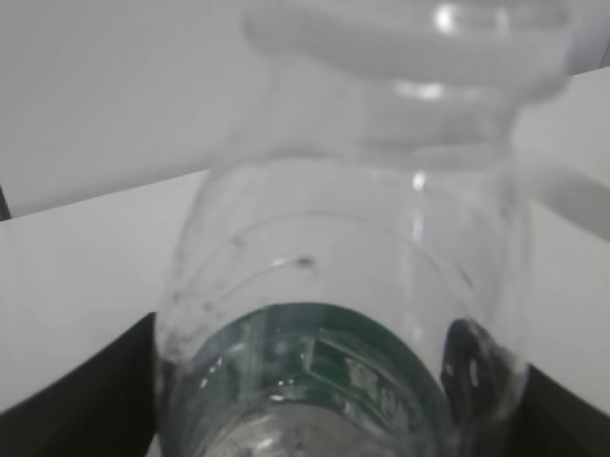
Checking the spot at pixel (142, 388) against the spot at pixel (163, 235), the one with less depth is the spot at pixel (142, 388).
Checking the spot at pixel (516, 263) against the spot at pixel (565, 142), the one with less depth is the spot at pixel (516, 263).
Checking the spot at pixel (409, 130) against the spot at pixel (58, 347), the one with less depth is the spot at pixel (58, 347).
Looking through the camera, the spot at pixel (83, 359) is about 19.3 cm away.
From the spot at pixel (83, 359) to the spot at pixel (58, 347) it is 1.3 cm.
